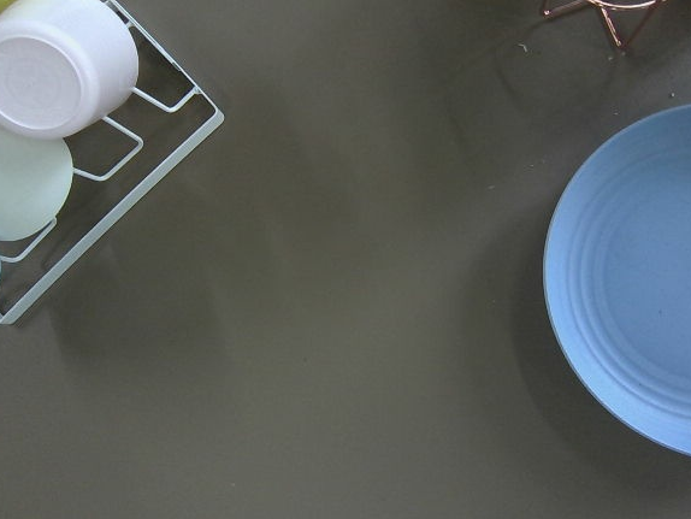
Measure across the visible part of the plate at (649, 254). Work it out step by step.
Physical size: about 20.3 cm
Edge pixels: (649, 117), (649, 437)
Apparent size = 437 - 117 = 320 px
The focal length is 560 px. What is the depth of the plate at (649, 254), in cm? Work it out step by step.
Distance from the camera = focal length * physical size / apparent size = 560 * 20.3 / 320 = 35.5 cm
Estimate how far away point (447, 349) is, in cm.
38.5
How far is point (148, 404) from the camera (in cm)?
40.1
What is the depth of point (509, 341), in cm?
38.2
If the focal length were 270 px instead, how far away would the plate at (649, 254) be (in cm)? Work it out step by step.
Distance from the camera = focal length * physical size / apparent size = 270 * 20.3 / 320 = 17.1 cm
